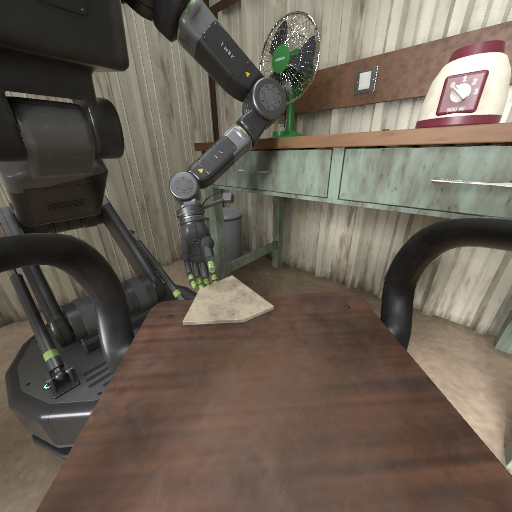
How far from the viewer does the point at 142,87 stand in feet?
3.975

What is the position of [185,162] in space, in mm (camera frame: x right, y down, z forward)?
(-474, -629, 1508)

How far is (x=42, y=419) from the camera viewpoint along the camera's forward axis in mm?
454

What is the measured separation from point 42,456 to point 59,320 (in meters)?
0.380

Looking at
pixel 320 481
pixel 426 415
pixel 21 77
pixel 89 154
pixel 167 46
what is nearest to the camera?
pixel 320 481

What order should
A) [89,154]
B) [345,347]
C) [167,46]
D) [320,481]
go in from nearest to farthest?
1. [320,481]
2. [345,347]
3. [89,154]
4. [167,46]

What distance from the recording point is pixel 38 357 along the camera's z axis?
58.0 centimetres

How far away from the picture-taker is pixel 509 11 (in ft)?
2.215

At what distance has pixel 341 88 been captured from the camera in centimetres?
99.2

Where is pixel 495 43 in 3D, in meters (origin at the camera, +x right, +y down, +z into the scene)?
(0.555, -0.492, 0.519)

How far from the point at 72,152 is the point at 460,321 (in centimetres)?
151.7

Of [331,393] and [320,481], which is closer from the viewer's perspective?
[320,481]

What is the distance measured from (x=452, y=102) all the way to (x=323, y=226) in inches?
29.99

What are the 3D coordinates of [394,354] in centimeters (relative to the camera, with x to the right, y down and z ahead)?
(20.7, 14.7, 33.4)

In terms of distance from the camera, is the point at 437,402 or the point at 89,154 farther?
the point at 89,154

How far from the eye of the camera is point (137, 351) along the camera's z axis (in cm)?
34.7

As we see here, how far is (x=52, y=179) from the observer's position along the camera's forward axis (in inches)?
21.44

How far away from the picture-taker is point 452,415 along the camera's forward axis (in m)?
0.257

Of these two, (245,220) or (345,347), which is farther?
(245,220)

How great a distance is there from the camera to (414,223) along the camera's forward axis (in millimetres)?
1009

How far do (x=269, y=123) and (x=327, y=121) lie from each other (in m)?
0.692

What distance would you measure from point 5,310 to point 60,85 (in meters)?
1.154

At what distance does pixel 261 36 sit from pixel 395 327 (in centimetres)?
152.4
